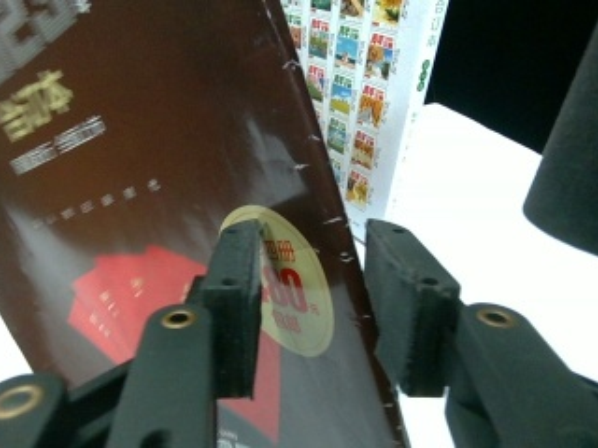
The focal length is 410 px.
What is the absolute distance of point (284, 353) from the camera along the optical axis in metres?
0.13

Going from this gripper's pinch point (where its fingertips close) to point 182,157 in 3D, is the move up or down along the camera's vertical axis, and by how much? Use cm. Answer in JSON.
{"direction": "up", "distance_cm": 2.9}

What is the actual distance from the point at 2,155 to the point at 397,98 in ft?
0.80

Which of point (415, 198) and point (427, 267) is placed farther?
point (415, 198)

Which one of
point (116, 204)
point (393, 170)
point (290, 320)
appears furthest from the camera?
point (393, 170)

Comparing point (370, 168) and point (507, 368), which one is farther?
point (370, 168)

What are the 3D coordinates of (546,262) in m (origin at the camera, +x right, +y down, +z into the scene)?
(0.214, 0.033, 0.360)

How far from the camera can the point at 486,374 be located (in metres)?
0.06

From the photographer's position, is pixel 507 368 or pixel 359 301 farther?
pixel 359 301

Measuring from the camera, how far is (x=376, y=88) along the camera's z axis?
0.31m

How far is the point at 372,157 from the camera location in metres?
0.33

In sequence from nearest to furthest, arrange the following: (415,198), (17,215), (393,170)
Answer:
(17,215), (393,170), (415,198)

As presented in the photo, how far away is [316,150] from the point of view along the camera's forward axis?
0.305 ft

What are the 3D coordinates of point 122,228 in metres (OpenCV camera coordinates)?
(-0.070, 0.002, 0.156)

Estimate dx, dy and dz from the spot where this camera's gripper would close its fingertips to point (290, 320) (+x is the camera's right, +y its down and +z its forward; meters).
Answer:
(-0.007, 0.020, 0.002)

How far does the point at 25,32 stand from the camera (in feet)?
0.45

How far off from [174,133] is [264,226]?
0.163 ft

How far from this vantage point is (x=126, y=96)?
5.21 inches

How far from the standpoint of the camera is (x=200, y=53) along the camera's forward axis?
0.12 metres

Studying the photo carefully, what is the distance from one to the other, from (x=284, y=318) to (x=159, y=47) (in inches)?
3.51

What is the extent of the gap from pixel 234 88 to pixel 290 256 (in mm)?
50

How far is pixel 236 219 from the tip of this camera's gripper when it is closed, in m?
0.03

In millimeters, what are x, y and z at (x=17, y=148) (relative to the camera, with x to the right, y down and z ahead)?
(-117, -32, 162)

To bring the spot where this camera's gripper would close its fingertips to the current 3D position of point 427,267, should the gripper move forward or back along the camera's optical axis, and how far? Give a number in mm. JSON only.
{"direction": "back", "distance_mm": 33}

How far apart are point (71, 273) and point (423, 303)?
165 mm

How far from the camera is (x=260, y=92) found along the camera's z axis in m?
0.09

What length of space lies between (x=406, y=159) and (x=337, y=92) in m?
0.08
